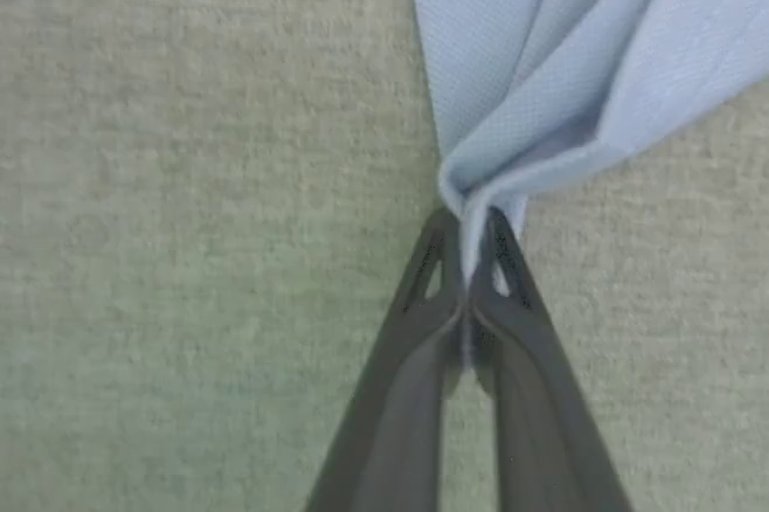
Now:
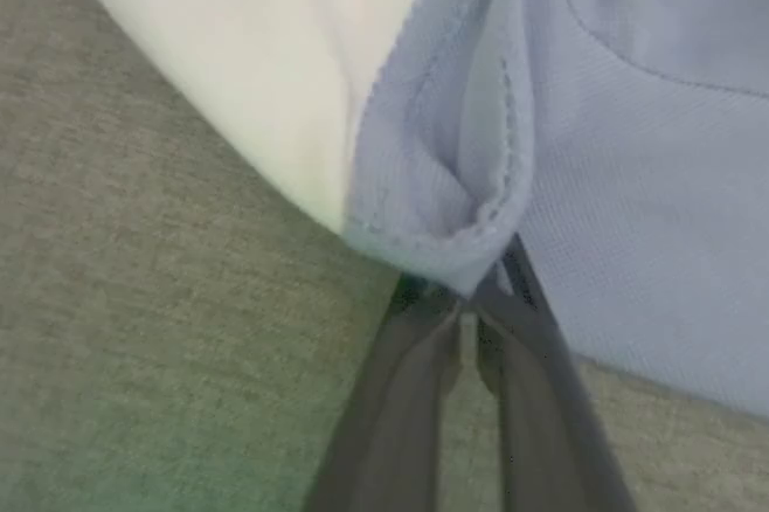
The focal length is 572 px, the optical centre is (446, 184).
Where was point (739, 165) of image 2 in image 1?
out of view
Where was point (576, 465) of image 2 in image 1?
on the gripper
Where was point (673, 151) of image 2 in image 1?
out of view
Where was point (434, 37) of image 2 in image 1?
out of view
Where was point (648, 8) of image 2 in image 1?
out of view
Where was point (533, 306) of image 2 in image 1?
on the gripper
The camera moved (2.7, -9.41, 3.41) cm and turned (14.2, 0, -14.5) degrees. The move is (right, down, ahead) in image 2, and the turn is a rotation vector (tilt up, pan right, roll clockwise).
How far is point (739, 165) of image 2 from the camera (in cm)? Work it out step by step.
In image 1: out of view, so can't triangulate
Depth by eye ≈ 10.4 cm
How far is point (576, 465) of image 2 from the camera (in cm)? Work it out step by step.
In image 1: it moves with the camera, so can't triangulate
Depth by eye ≈ 6.0 cm
